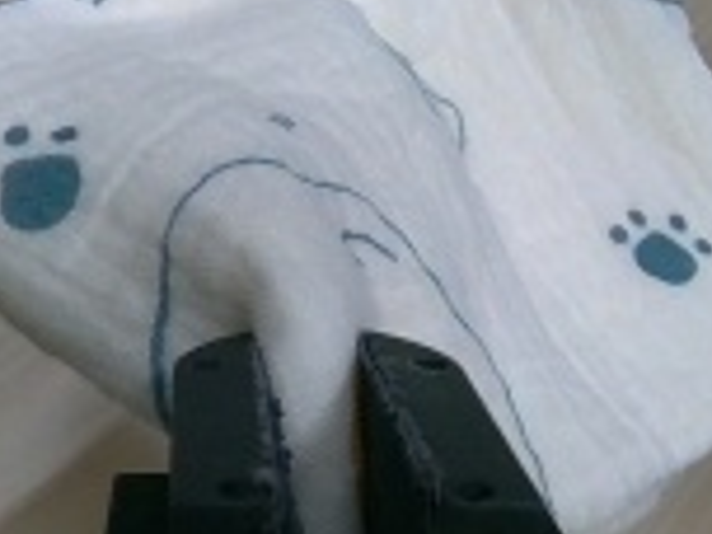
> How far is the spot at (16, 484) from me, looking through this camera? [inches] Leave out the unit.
9.6
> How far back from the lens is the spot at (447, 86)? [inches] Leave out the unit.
7.2
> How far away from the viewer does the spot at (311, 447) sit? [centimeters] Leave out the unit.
9.3
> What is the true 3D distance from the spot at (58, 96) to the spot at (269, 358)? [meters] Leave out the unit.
0.047
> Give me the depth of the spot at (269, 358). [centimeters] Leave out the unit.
9.6
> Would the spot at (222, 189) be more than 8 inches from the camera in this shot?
No.
